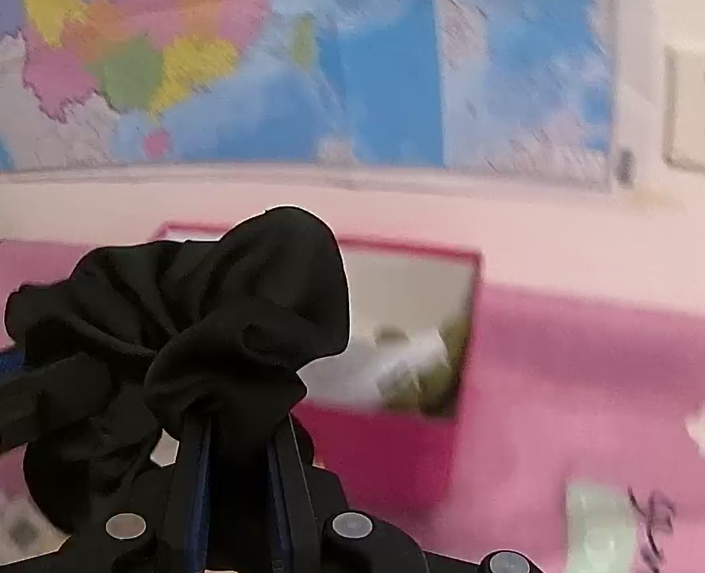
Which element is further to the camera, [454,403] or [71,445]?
[454,403]

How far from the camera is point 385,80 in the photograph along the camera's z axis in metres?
0.37

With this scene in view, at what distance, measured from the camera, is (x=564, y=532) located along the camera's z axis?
0.28 meters

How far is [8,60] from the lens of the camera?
451 millimetres

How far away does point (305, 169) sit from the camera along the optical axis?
0.43 metres

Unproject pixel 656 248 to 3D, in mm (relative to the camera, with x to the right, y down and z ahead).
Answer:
(251, -31, 363)

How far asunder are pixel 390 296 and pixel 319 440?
6.72 inches

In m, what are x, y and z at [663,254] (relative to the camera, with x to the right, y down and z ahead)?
(0.258, -0.026, 0.363)

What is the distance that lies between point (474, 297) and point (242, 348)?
26.4cm

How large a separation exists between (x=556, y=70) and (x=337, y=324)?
0.963 ft

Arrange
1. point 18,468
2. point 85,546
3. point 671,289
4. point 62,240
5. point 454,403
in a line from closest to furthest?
point 85,546, point 454,403, point 18,468, point 671,289, point 62,240

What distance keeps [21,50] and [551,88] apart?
53.0cm

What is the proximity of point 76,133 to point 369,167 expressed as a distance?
0.32 m

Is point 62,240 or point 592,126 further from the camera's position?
point 62,240

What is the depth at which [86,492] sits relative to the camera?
109 millimetres

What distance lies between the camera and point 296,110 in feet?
1.31

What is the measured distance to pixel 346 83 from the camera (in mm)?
377

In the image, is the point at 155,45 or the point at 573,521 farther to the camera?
the point at 155,45

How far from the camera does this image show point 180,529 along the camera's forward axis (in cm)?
7.1

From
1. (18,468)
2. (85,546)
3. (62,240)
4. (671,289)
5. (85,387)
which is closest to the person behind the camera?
(85,546)

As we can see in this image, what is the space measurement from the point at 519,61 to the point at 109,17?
0.36m

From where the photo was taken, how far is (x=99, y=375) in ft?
0.38

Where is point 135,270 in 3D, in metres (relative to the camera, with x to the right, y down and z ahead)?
(-0.058, -0.004, 0.129)
